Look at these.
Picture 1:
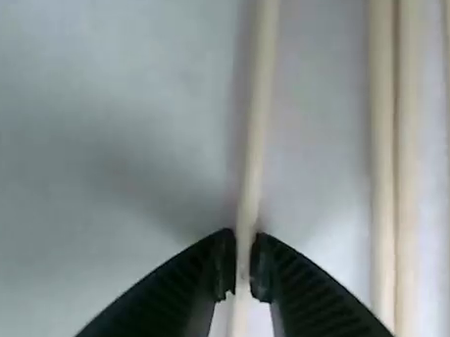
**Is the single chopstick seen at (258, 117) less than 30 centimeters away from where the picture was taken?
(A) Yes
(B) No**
A

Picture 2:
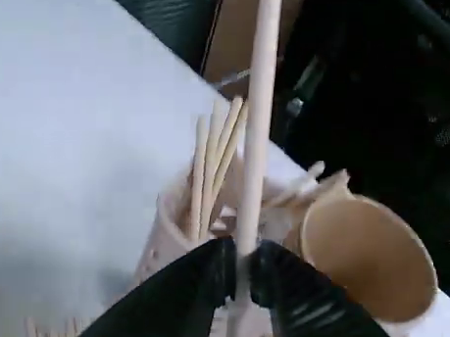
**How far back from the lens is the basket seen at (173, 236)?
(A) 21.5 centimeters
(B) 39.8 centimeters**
A

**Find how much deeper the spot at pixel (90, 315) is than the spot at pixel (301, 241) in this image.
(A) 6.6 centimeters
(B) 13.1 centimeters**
B

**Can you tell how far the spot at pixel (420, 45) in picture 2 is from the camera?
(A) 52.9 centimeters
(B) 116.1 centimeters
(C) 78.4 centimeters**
A

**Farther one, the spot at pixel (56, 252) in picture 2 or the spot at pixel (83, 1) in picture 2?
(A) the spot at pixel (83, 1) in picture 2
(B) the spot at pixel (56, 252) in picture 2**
A

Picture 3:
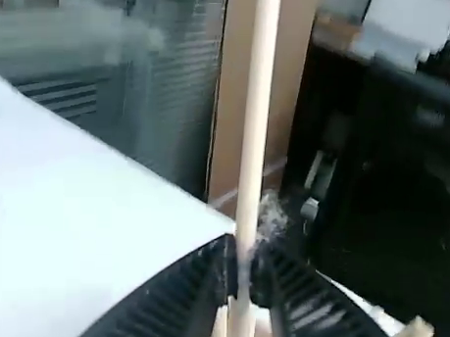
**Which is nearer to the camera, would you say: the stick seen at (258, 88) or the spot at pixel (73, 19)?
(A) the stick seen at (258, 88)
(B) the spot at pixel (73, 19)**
A

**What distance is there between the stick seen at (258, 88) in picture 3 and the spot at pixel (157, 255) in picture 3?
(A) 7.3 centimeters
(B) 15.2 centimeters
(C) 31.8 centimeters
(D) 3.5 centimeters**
C

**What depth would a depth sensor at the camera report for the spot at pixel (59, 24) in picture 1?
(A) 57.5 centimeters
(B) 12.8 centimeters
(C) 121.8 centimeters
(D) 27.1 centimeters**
B

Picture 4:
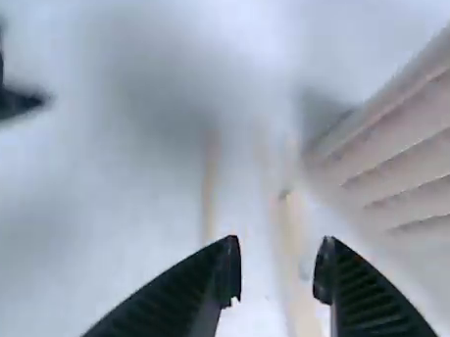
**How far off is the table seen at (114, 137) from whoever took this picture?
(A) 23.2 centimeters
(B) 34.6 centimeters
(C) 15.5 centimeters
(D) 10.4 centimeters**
A

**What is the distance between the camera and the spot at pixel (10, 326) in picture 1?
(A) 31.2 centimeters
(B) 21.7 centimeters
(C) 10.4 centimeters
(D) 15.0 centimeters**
D

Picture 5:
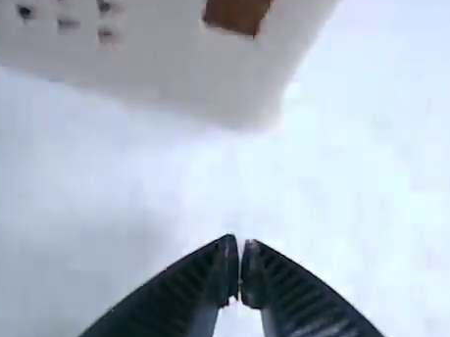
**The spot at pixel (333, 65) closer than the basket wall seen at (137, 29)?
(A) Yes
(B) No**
B

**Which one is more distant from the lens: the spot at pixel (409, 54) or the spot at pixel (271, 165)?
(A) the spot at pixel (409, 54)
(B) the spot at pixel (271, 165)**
A

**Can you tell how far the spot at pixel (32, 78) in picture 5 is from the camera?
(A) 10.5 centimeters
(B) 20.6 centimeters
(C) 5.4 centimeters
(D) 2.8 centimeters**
B

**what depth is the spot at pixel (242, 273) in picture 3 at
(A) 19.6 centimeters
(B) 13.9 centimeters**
B

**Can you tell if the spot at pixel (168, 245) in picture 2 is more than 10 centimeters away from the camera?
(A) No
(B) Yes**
B

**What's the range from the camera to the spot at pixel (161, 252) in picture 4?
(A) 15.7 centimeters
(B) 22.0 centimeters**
B

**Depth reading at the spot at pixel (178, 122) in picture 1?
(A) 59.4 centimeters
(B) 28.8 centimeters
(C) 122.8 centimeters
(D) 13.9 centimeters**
D

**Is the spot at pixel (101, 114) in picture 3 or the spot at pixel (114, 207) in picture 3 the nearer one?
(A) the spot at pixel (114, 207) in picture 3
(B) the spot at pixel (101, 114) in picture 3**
A

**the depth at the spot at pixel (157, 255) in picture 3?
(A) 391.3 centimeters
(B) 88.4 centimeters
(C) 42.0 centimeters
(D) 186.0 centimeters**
C

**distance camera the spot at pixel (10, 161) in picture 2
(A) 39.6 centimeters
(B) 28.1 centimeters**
A

